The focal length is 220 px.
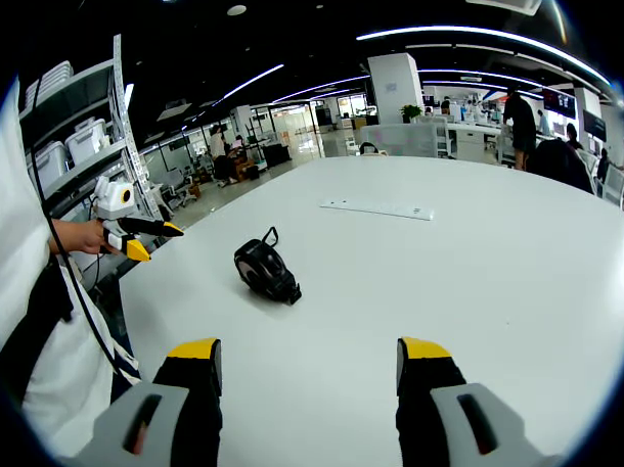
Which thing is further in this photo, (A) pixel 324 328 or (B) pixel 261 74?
(B) pixel 261 74

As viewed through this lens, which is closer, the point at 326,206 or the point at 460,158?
the point at 326,206

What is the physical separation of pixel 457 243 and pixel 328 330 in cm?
27.7

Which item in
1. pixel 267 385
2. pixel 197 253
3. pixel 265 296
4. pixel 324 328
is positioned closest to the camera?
pixel 267 385

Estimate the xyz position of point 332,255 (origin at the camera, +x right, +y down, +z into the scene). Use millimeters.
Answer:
(38, 40, 385)

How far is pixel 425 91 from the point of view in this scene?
4.515 metres

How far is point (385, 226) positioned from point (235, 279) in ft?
1.039

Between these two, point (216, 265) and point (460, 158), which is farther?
point (460, 158)

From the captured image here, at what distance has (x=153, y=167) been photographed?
4475 mm

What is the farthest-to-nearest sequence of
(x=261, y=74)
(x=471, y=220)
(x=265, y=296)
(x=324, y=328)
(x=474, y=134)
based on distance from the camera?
(x=261, y=74) → (x=474, y=134) → (x=471, y=220) → (x=265, y=296) → (x=324, y=328)

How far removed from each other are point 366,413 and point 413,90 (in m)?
5.372

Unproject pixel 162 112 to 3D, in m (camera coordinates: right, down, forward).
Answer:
(-3.541, -2.901, 3.615)

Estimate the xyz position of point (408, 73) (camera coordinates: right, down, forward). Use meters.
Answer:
(2.171, -3.638, 3.509)

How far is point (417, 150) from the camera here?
960 mm

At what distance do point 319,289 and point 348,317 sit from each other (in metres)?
0.071

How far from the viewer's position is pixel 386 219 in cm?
45.6

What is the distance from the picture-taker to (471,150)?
208.5 centimetres

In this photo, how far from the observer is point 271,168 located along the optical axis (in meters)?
4.872

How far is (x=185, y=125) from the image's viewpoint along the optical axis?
4.757m

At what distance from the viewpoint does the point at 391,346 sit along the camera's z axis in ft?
0.690

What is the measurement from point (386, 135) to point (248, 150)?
15.032 ft

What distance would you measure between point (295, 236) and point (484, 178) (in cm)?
67.4

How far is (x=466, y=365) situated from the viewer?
0.510 ft
